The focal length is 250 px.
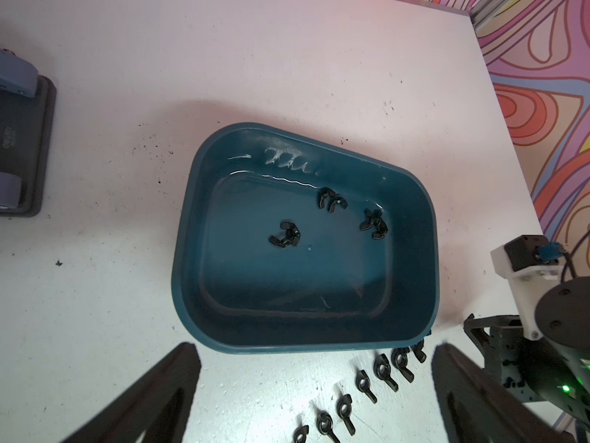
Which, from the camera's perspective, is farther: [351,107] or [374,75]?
[374,75]

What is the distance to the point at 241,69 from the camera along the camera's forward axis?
28.4 cm

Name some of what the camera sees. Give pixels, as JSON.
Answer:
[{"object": "storage box", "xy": [194, 230]}]

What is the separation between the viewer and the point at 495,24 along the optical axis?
1.671 feet

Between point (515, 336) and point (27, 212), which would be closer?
point (27, 212)

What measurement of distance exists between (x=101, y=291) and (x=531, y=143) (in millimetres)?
754

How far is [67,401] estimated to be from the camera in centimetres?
19.1

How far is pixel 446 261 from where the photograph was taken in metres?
0.34

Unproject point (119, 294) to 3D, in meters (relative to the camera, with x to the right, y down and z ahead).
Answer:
(-0.140, 0.054, 0.211)

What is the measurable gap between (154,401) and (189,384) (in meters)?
0.02

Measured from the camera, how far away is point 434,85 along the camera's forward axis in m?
0.41

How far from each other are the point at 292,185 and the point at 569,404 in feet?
0.99

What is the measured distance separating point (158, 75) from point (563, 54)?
0.69 meters

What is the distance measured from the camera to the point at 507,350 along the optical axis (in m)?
0.23

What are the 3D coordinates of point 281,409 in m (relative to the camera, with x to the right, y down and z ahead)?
(-0.012, 0.165, 0.237)

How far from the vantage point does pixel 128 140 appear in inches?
9.17

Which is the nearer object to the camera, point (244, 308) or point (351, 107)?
point (244, 308)

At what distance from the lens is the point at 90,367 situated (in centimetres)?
19.8
